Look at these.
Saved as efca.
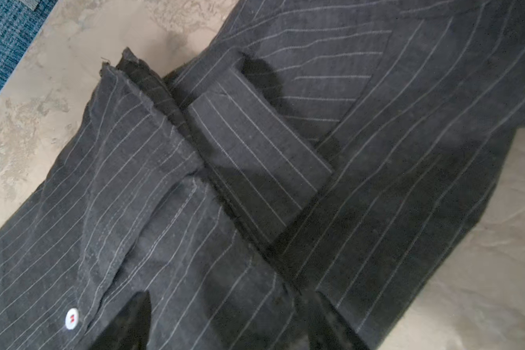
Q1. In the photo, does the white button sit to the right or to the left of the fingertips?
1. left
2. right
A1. 1. left

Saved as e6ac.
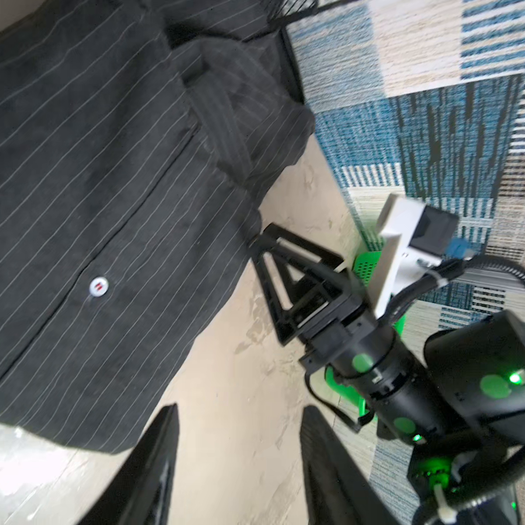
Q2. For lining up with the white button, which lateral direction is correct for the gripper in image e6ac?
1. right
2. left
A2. 2. left

